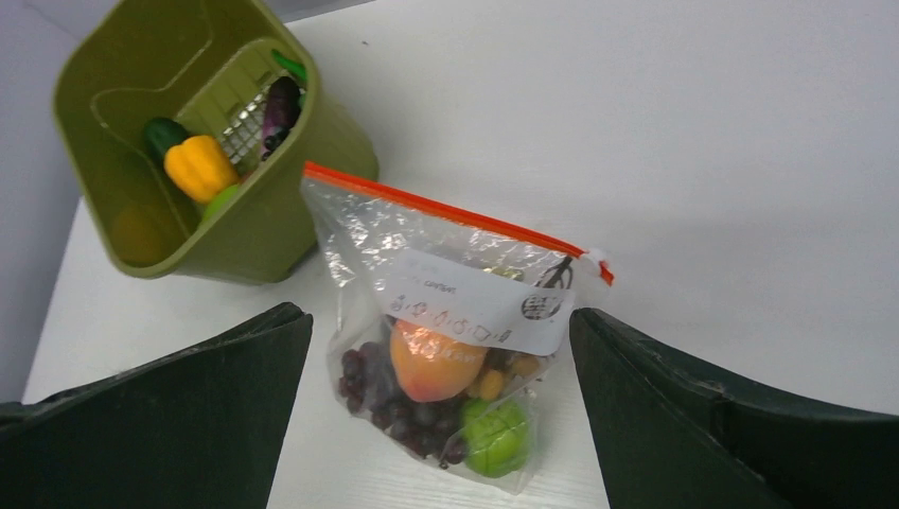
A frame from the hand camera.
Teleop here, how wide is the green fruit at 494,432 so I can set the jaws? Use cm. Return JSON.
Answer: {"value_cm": 5}
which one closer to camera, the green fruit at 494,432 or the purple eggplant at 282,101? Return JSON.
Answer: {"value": "green fruit"}
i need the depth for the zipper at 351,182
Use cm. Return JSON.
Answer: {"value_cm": 36}
